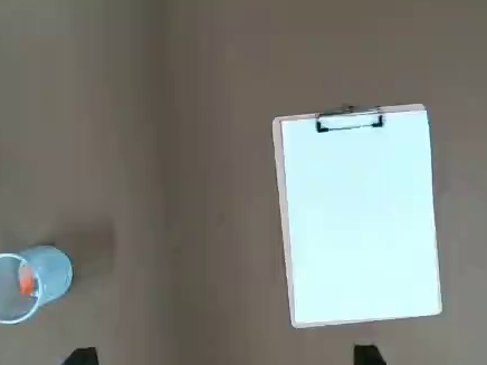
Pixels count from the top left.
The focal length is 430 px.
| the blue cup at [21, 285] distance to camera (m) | 0.594 |
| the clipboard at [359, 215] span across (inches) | 8.8 |
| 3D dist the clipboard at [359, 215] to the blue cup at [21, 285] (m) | 0.484 |
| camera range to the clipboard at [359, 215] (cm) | 63.0 |
